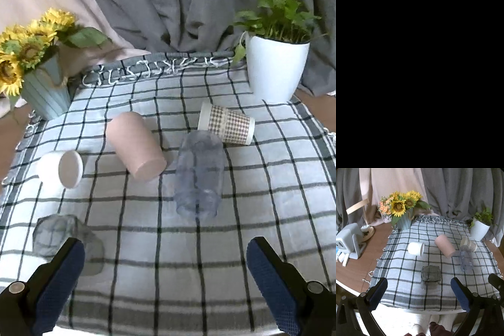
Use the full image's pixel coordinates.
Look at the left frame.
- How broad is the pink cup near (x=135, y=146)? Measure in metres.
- 0.067 m
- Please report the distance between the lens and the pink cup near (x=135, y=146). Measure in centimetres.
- 35.6 cm
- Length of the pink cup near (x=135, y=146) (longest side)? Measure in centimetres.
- 12.4 cm
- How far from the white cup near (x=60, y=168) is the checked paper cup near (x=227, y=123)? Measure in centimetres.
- 28.8 cm
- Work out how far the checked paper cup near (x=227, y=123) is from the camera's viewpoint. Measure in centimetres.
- 36.7 cm
